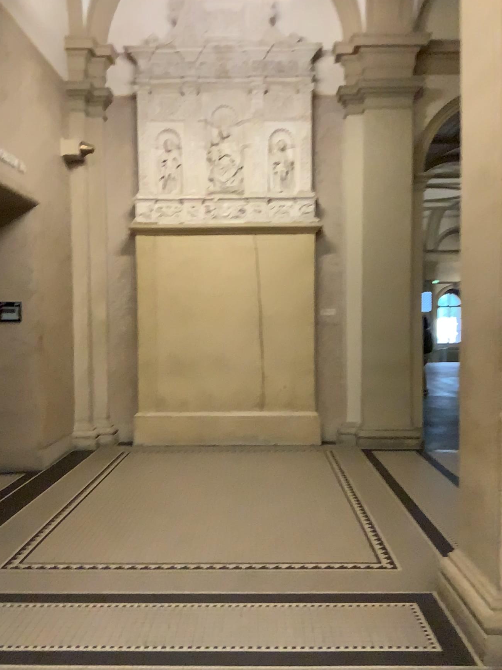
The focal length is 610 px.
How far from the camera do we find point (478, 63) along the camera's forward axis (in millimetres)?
2862

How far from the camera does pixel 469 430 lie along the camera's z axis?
9.59 ft

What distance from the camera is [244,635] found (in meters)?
2.91

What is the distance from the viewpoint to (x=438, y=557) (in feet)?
11.7

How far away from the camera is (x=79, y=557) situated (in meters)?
3.85

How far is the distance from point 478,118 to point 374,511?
9.73 feet

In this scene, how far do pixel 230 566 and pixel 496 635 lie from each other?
1.57 metres

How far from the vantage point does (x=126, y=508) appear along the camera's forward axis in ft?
15.7

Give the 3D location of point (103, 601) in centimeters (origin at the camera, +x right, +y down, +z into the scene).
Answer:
(-79, 142, 327)

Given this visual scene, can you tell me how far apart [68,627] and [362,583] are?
157cm

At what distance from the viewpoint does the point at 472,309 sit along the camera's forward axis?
2883mm

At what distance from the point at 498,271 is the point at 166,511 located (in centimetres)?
312

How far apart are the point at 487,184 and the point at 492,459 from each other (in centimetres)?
124

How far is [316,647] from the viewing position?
280 centimetres

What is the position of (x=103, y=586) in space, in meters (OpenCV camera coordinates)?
(-0.83, 1.41, 3.44)

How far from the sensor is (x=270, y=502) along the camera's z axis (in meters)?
4.95

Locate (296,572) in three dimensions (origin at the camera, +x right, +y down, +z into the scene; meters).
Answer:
(0.27, 1.39, 3.60)
